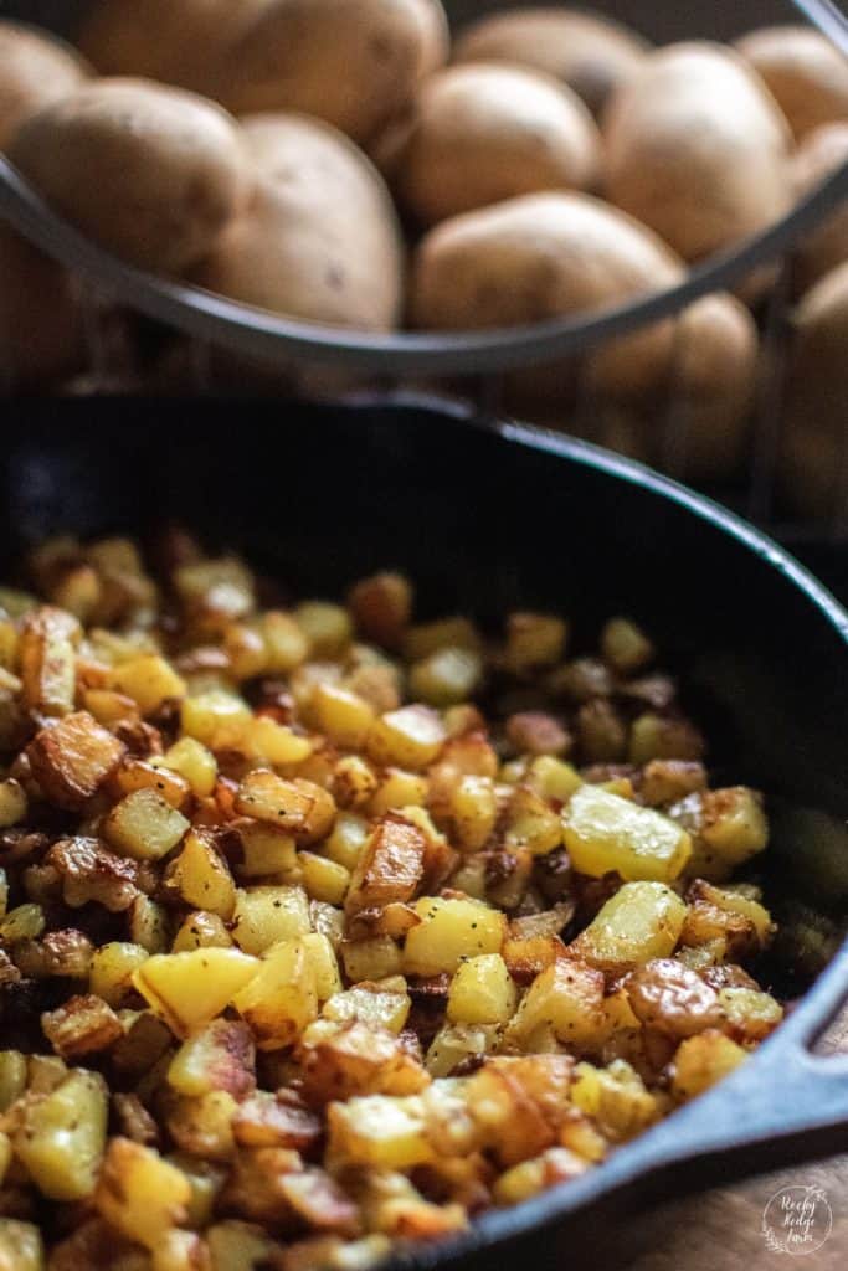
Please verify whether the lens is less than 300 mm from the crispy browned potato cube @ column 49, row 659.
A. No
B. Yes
A
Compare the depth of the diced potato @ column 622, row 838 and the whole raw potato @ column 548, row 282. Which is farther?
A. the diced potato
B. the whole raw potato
B
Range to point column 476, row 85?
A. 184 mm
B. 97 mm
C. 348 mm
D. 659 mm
D
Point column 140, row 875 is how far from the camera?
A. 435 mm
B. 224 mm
A
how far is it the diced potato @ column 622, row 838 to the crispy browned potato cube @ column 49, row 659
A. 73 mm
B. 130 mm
B
